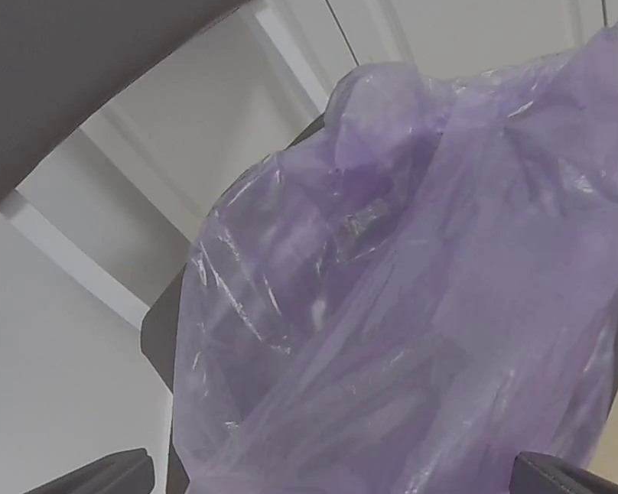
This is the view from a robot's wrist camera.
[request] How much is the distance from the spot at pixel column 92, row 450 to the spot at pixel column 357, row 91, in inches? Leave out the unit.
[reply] 25.8
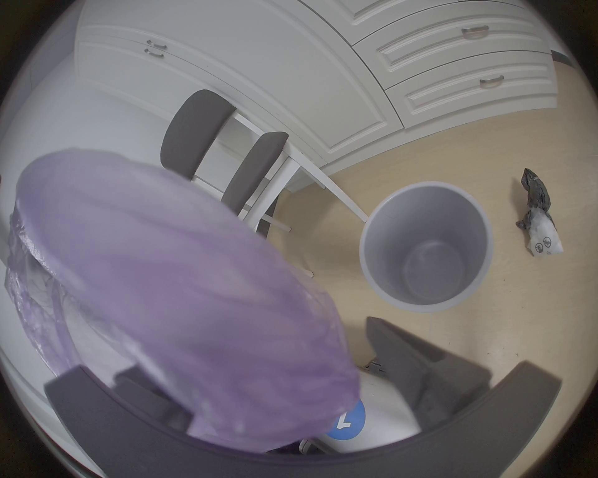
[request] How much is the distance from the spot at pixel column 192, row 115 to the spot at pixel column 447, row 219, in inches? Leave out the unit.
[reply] 35.1
